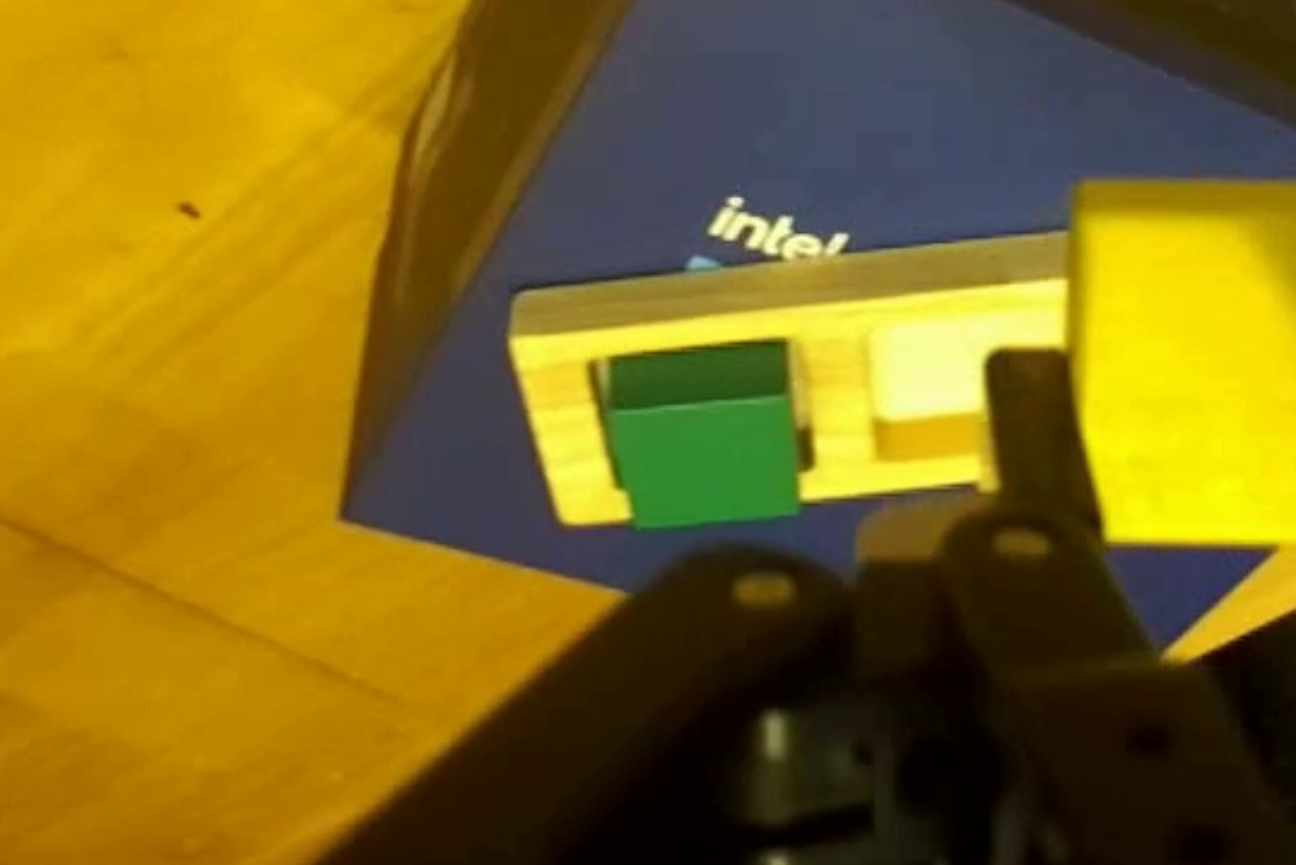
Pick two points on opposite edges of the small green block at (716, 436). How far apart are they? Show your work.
Actual size: about 3.3 cm
Endpoints: (608, 450), (795, 426)
Size in pixels = sqrt((795 - 608)^2 + (450 - 426)^2) = 189 px
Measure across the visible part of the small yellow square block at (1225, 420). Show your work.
Actual size: about 3.5 cm
Endpoints: (1222, 549), (1233, 183)
Size in pixels = sqrt((1233 - 1222)^2 + (549 - 183)^2) = 366 px
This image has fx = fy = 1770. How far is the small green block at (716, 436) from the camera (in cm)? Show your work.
Depth = focal length * actual size / size in pixels = 1770 * 3.3 / 189 = 30.9 cm
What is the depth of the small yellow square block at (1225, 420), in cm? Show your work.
Depth = focal length * actual size / size in pixels = 1770 * 3.5 / 366 = 16.9 cm
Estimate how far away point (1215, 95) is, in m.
0.306
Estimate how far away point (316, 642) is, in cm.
59.0
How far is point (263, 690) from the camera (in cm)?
60.7
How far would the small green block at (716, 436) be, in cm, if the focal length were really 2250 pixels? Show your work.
Depth = focal length * actual size / size in pixels = 2250 * 3.3 / 189 = 39.3 cm
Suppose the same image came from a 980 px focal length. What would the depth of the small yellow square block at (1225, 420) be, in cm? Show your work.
Depth = focal length * actual size / size in pixels = 980 * 3.5 / 366 = 9.4 cm
